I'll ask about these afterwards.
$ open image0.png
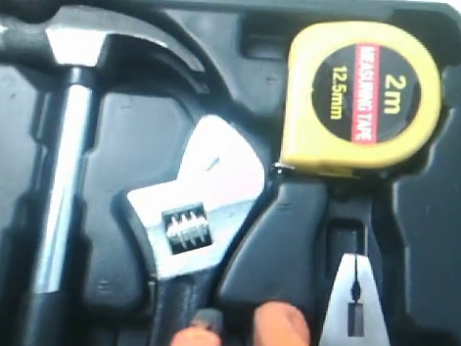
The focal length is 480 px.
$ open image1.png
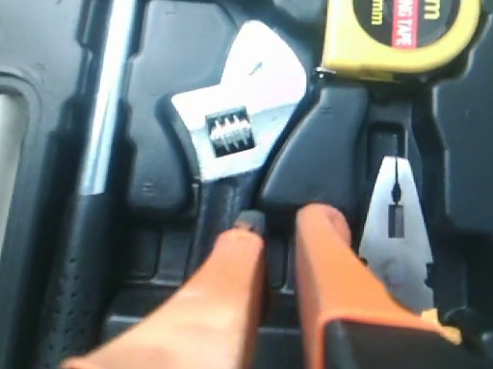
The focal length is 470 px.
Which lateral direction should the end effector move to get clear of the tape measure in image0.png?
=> Left.
